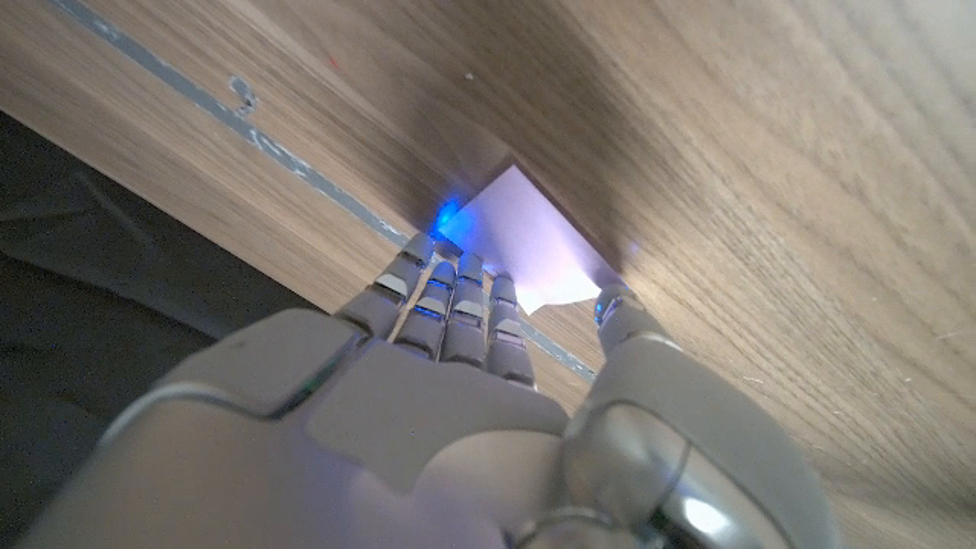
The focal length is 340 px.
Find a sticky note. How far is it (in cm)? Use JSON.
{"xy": [526, 244], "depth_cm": 15.6}
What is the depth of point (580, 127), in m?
0.107
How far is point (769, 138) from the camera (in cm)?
9.0
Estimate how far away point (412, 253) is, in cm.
13.5
